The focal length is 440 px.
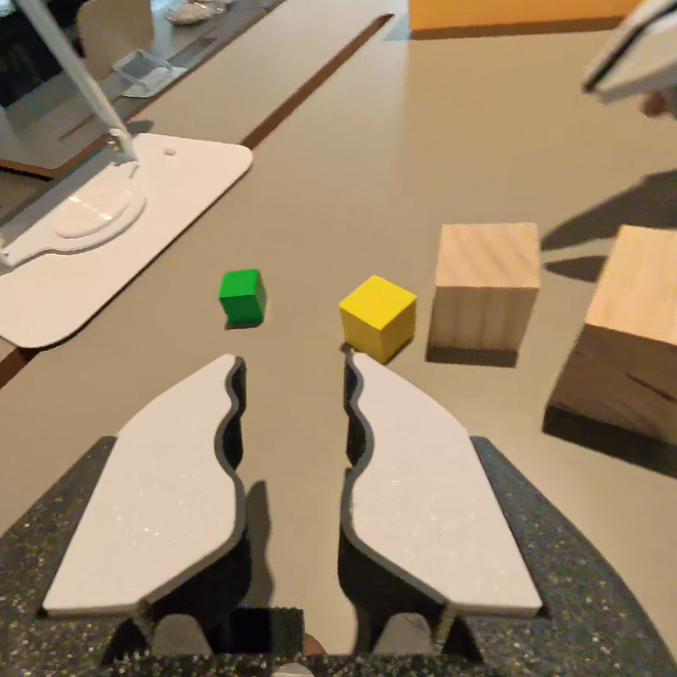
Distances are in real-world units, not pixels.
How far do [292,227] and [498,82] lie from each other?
0.675 ft

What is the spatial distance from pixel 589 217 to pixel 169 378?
239 mm

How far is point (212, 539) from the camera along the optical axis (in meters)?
0.066

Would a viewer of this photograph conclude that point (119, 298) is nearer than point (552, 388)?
No

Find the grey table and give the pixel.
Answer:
(339, 149)

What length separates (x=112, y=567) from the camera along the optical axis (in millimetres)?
60

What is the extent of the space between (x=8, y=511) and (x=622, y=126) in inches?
15.98

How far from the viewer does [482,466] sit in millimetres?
89

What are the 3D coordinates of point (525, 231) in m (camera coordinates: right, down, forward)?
(0.075, -0.042, 0.197)

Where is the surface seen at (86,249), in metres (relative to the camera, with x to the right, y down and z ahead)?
(-0.180, -0.061, 0.304)

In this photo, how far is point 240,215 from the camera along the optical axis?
312mm

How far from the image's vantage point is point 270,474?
17.8cm

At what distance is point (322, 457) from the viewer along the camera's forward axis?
181 mm

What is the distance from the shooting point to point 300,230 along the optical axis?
29.0cm

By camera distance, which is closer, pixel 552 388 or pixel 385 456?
pixel 385 456

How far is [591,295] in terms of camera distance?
0.222 metres

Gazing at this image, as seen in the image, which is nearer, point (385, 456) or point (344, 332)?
point (385, 456)

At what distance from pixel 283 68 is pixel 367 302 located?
0.365m
